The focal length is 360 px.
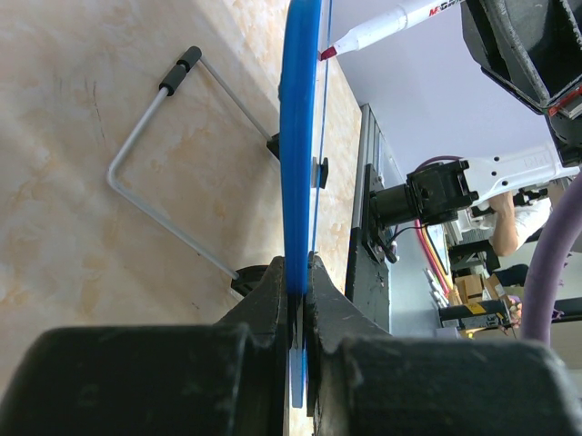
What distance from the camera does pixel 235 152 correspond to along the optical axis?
0.978ft

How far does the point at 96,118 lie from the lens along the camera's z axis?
0.189m

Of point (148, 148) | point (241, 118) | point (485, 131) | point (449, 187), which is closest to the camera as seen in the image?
point (148, 148)

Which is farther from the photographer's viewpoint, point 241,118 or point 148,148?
point 241,118

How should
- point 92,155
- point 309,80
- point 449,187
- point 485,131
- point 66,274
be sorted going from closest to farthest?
point 309,80 < point 66,274 < point 92,155 < point 449,187 < point 485,131

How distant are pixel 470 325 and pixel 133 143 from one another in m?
0.827

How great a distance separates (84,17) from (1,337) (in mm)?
172

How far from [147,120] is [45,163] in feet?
0.241

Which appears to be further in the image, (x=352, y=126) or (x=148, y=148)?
(x=352, y=126)

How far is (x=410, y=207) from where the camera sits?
1.779ft

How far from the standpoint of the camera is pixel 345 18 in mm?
668

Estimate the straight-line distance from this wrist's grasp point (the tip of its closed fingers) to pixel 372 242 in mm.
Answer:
399

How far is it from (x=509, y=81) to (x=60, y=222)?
233 mm

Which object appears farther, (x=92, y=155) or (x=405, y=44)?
(x=405, y=44)

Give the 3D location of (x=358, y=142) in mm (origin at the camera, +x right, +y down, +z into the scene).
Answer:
(117, -142, 661)

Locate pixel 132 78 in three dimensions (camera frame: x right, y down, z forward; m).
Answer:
(-0.101, -0.087, 0.218)

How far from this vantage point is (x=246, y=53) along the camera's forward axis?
1.180 feet

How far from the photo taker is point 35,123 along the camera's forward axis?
0.526ft

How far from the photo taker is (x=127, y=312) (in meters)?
0.177

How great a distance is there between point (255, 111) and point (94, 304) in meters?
0.238

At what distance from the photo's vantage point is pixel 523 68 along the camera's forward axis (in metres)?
0.157

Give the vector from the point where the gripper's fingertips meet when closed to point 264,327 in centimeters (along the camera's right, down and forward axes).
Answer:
(-0.8, 0.4, -7.3)

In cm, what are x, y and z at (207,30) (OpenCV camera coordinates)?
(-7.6, -16.3, 30.5)

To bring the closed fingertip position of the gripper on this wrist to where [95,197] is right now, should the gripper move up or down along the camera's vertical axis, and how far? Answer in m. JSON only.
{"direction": "up", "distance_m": 0.030}

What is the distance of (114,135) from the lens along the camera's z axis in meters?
0.196

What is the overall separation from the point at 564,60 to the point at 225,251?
0.723ft

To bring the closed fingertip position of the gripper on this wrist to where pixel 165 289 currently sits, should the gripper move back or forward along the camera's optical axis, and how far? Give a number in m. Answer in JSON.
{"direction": "forward", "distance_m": 0.052}
